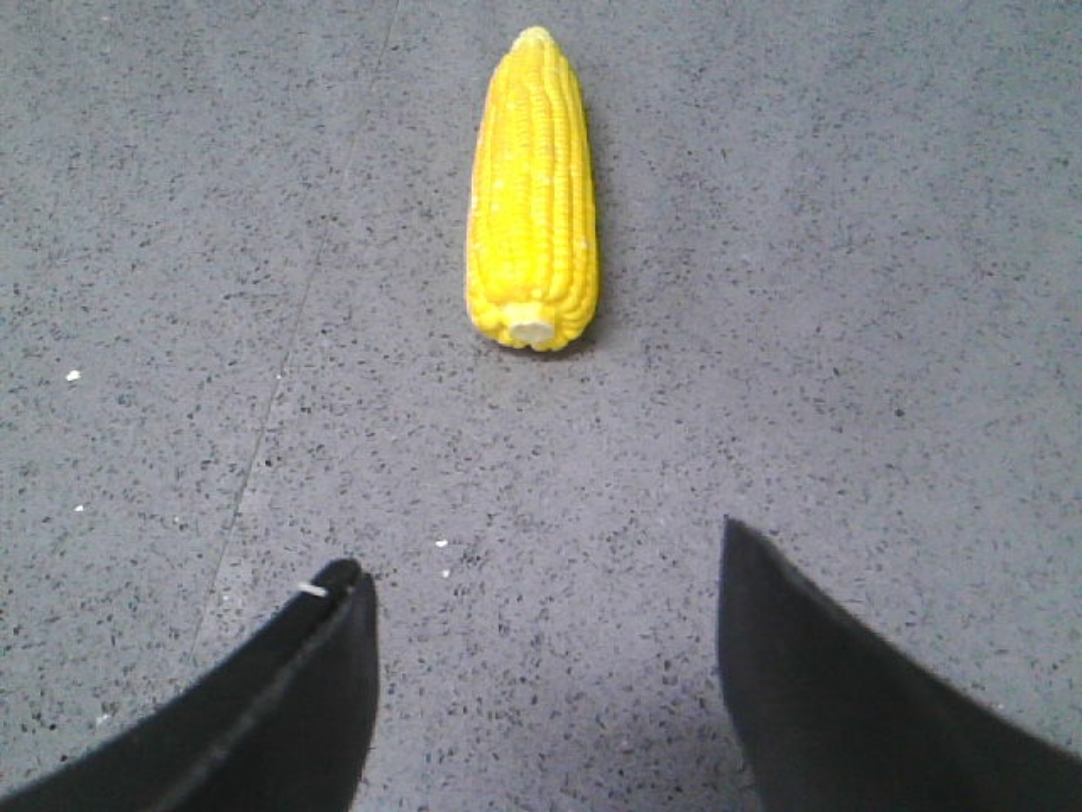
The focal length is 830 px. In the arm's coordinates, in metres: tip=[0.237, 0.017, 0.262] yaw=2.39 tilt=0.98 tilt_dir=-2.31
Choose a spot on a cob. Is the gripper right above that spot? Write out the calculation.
Cob: at (531, 244)
Where the gripper would land: (571, 809)
Error right in the picture ≈ -0.009 m
Error up in the picture ≈ 0.178 m
Picture right, in the arm's axes = (cos(yaw), sin(yaw)) = (cos(2.39), sin(2.39)) = (-0.731, 0.683)
Picture up, in the arm's axes = (-sin(yaw), cos(yaw)) = (-0.683, -0.731)
Move = error right × picture right + error up × picture up = -0.009 × (-0.731, 0.683) + 0.178 × (-0.683, -0.731) = (-0.115, -0.136) m
Target = tip + move = (0.237, 0.017) + (-0.115, -0.136) = (0.122, -0.119) m
Distance to move = √((-0.115)² + (-0.136)²) = 0.178 m
Lined up (within 0.02 m)? 0.178 ≥ 0.02, so no
